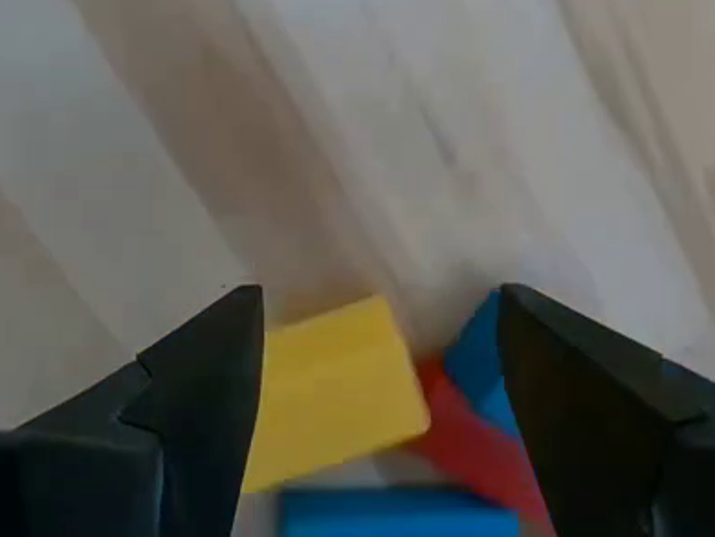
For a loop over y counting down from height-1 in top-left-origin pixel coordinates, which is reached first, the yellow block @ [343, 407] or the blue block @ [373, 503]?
the blue block
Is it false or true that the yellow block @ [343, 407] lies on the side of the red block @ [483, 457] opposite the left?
false
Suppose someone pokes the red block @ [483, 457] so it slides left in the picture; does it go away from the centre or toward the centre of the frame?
toward the centre
